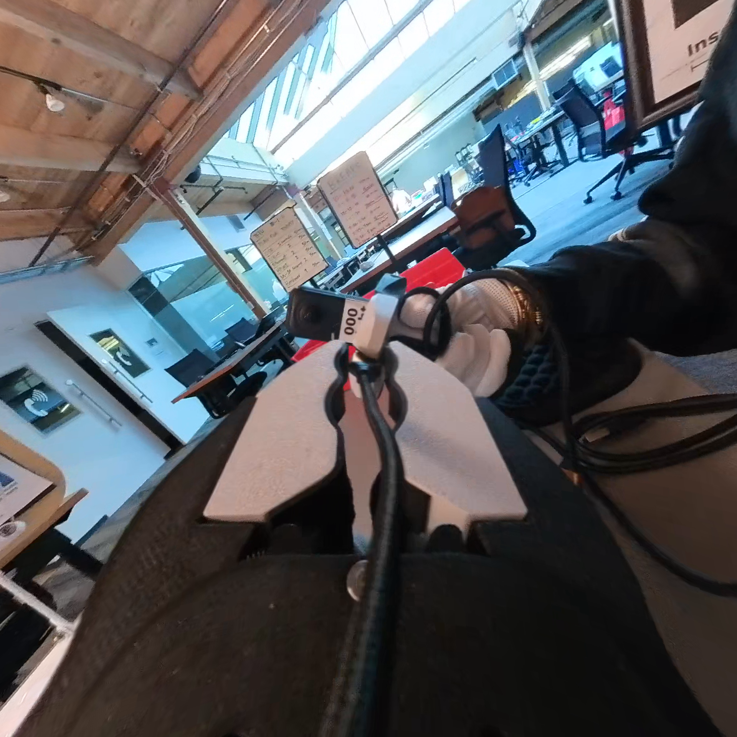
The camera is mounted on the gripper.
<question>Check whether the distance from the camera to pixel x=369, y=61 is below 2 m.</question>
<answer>nope</answer>
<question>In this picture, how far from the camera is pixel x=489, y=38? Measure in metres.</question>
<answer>4.74 m</answer>
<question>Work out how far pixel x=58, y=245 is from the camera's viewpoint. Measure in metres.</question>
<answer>4.39 m</answer>
